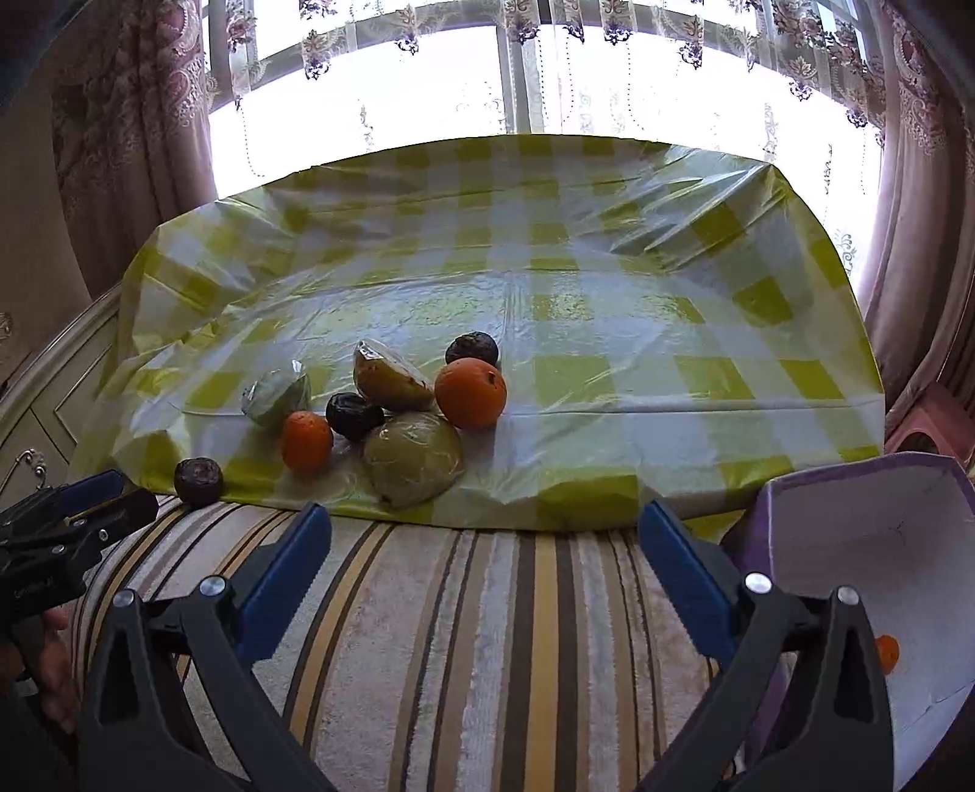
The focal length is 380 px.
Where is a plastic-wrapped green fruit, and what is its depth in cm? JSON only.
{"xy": [414, 455], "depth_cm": 19.7}
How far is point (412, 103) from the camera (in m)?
0.567
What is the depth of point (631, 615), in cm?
14.0
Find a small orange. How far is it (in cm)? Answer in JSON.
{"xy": [468, 388], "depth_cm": 21.5}
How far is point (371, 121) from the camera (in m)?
0.568
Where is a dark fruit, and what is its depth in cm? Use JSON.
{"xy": [198, 479], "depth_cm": 19.8}
